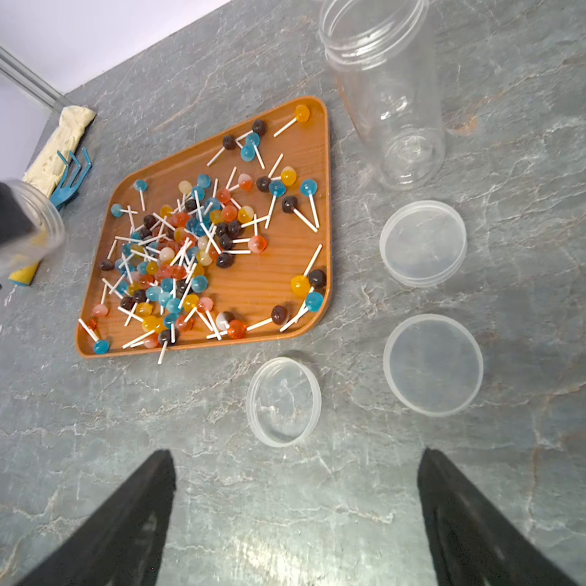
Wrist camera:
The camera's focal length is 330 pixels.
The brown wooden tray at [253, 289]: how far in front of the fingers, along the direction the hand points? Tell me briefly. 190 millimeters from the fingertips.
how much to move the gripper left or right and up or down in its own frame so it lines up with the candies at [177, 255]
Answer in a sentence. The sideways and vertical offset from the gripper's axis to the candies at [177, 255] is 119 millimeters left and 34 millimeters down.
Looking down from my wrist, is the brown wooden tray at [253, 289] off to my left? Yes
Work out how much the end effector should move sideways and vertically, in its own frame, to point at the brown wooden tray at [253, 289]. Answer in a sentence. Move the gripper 37 millimeters left and 42 millimeters down.
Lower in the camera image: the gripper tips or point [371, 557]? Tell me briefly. In the camera image, point [371, 557] appears lower than the gripper tips.
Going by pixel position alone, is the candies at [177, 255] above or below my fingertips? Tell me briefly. In the photo, the candies at [177, 255] is above the fingertips.
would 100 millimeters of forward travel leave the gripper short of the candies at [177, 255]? Yes
